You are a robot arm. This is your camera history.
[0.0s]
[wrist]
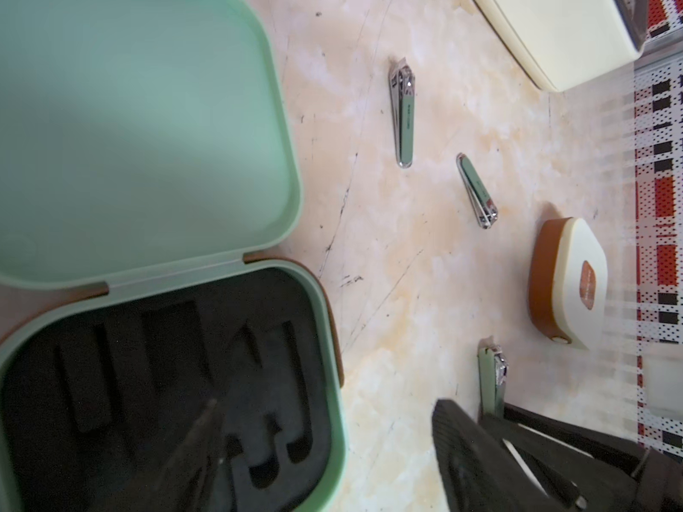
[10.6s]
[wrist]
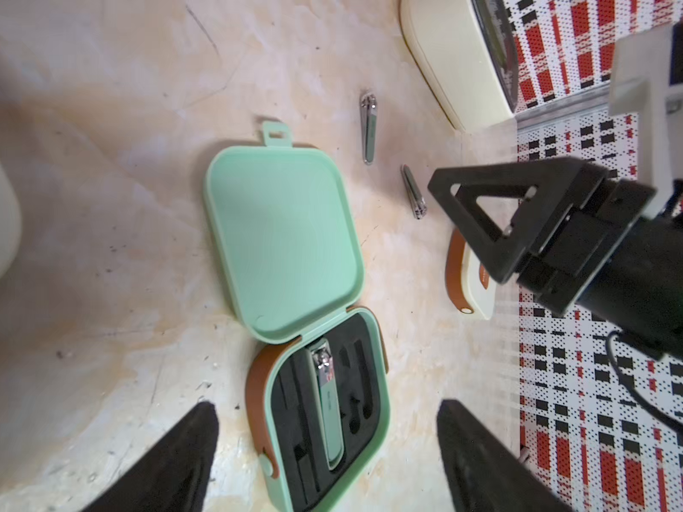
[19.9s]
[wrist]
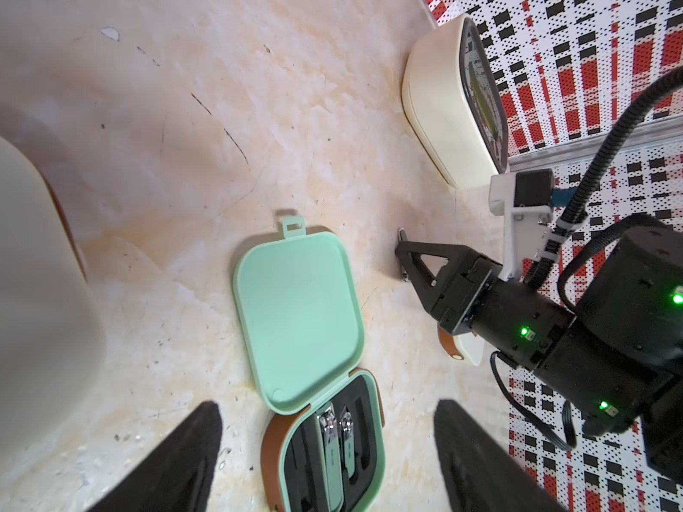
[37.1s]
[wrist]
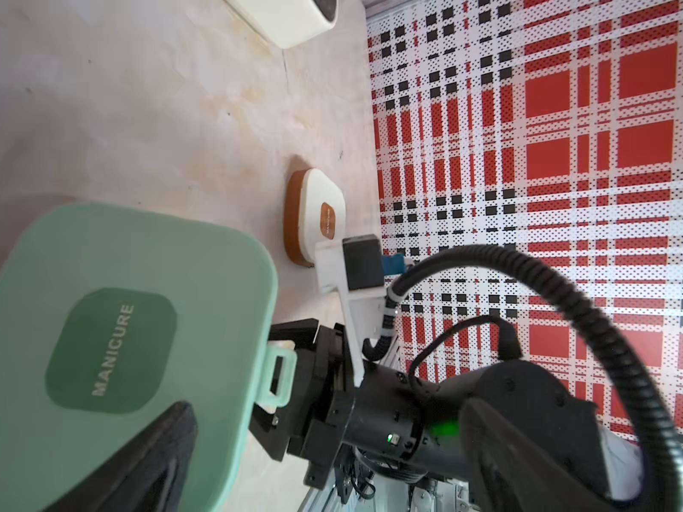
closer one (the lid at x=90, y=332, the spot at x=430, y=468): The lid at x=90, y=332
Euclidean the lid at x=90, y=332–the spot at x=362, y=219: 0.491m
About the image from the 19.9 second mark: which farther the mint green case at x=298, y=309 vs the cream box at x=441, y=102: The cream box
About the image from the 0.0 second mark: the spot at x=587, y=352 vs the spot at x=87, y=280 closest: The spot at x=87, y=280
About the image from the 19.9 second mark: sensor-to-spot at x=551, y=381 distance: 0.223m
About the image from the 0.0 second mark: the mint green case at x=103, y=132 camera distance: 0.094m
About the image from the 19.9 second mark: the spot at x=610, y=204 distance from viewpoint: 0.689m
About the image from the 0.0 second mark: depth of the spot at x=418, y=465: 0.185m
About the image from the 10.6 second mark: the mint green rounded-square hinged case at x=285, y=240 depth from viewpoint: 0.181m
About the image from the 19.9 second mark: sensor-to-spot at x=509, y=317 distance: 0.243m
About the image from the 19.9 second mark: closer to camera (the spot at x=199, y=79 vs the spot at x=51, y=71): The spot at x=51, y=71
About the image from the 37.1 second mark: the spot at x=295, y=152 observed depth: 0.341m
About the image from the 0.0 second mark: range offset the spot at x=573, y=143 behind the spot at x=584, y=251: 0.069m
